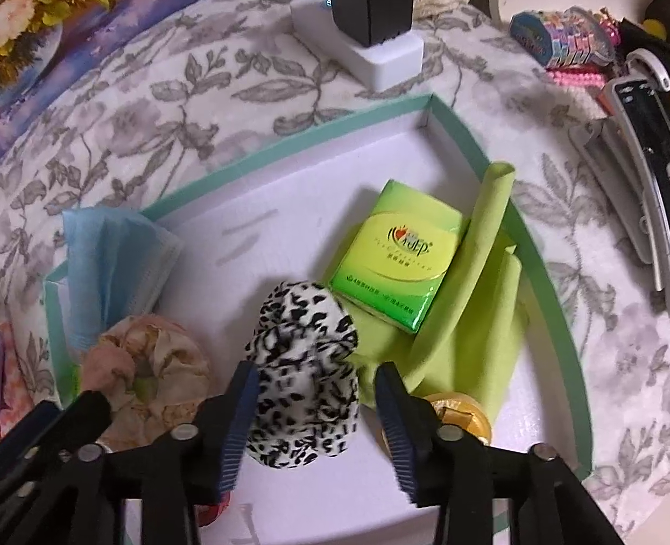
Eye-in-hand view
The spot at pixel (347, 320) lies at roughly 0.14 m from the camera.
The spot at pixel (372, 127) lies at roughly 0.18 m from the camera.
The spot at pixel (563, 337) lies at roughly 0.13 m from the camera.
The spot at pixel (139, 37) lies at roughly 0.26 m from the camera.
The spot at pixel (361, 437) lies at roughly 0.15 m from the camera.
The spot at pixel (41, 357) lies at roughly 0.19 m from the camera.
